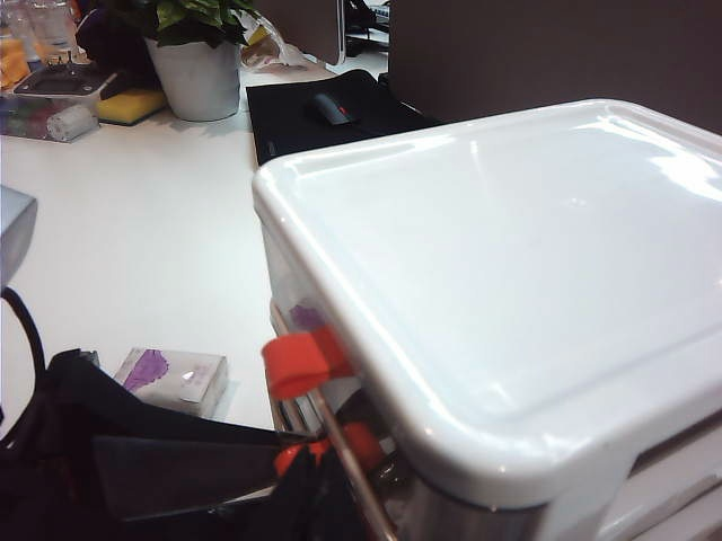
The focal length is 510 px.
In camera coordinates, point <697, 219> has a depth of 6 inches.
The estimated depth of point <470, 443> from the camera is 3 inches.
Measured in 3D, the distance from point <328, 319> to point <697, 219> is 4 inches.
